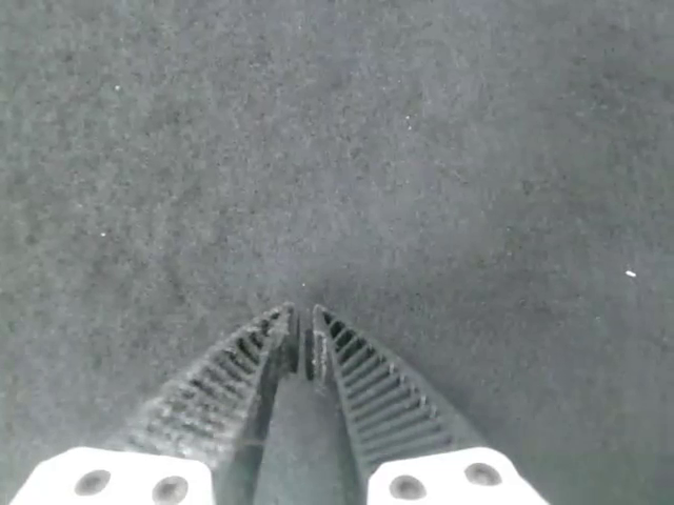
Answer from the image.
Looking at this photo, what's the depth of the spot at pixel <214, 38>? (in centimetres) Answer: ~15.0 centimetres
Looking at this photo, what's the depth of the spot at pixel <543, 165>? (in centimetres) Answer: ~15.3 centimetres
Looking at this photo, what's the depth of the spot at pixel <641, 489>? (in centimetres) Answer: ~13.8 centimetres
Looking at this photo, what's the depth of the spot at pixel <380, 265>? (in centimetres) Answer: ~14.3 centimetres
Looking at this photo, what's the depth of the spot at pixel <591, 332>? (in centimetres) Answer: ~14.5 centimetres
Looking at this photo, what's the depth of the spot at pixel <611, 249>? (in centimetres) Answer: ~15.0 centimetres
